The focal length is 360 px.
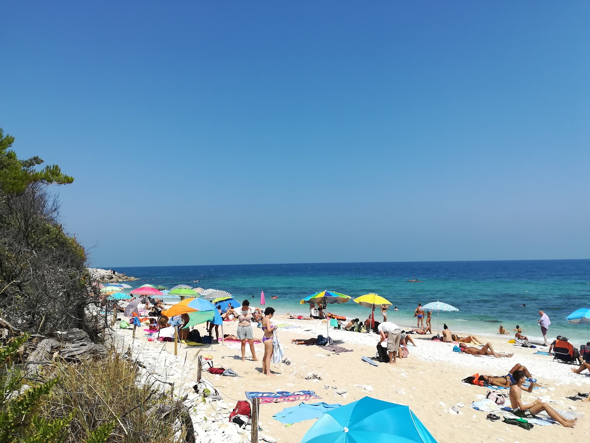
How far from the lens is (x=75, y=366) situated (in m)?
5.09

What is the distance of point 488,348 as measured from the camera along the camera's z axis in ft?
46.1

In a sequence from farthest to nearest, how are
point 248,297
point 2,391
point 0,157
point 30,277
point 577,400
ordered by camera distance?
1. point 248,297
2. point 0,157
3. point 577,400
4. point 30,277
5. point 2,391

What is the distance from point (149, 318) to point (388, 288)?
4104 cm

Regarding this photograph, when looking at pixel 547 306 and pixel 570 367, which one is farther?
pixel 547 306

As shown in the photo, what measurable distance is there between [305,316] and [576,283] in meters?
56.9

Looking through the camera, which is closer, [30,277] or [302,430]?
[302,430]

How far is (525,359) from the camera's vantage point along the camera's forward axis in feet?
44.3

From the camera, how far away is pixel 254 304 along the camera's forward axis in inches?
1431

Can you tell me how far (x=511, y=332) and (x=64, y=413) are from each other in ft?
75.1

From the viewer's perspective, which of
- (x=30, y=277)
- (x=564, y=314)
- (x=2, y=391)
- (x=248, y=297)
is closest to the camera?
(x=2, y=391)

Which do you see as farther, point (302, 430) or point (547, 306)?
point (547, 306)

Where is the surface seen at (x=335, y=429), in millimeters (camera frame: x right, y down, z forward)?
(421, 2167, 3713)

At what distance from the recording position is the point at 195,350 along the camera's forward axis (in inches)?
456

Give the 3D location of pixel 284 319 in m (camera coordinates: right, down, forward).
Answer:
(-0.67, 6.49, 23.69)

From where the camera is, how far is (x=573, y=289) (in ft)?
161

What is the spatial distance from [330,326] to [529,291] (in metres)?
38.5

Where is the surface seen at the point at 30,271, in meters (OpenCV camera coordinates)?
(-5.27, 0.99, 7.10)

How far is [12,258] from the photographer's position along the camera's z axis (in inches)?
300

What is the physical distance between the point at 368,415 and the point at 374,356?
9.11 m

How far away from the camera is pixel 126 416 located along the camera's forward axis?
12.8 ft

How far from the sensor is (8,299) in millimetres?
6539

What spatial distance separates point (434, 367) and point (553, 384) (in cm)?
318
